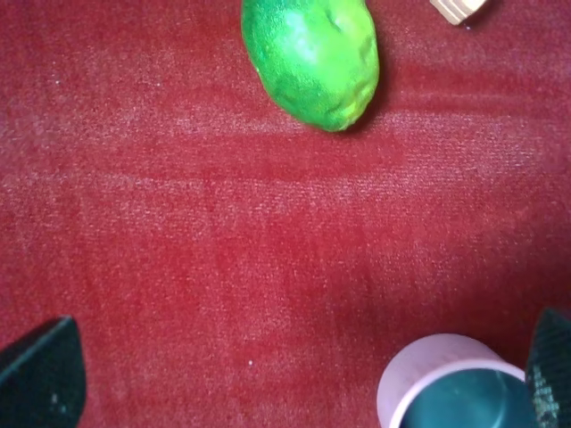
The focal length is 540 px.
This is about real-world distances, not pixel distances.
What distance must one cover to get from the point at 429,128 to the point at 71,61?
204mm

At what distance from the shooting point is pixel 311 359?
12.65 inches

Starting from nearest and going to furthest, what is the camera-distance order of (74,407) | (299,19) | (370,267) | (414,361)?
(74,407), (299,19), (414,361), (370,267)

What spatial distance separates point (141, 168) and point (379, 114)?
0.455 ft

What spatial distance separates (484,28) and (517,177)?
0.284 ft

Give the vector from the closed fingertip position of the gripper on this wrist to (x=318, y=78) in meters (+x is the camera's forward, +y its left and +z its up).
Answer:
(0.126, -0.010, 0.094)

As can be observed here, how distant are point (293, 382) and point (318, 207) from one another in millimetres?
105

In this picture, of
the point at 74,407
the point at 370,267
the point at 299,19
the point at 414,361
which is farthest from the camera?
the point at 370,267

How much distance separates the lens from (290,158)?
31.0 centimetres

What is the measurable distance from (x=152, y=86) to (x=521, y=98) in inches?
8.20

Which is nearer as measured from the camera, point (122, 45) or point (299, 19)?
point (299, 19)

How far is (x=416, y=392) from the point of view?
0.266 metres

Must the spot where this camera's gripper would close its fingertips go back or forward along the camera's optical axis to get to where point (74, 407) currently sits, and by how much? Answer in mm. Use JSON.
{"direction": "back", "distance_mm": 38}

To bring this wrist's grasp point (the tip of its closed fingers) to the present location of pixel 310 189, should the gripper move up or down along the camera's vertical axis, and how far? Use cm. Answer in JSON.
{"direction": "up", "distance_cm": 4.6}

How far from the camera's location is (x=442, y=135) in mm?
310

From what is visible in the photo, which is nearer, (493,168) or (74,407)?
(74,407)

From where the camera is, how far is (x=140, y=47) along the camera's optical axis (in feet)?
0.992

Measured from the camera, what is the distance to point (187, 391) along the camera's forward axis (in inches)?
12.67

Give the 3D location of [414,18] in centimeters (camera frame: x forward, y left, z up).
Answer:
(30.4, -6.9, 11.1)

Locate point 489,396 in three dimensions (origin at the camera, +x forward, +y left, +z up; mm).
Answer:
(114, -42, -37)

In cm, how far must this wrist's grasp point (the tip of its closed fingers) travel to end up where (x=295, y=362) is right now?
20.5

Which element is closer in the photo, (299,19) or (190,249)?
(299,19)

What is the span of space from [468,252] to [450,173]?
4.8 centimetres

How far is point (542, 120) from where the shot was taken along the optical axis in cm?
31.1

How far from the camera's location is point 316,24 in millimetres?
243

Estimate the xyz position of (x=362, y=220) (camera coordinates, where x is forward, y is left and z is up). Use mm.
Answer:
(314, -42, -2)

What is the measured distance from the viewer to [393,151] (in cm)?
31.1
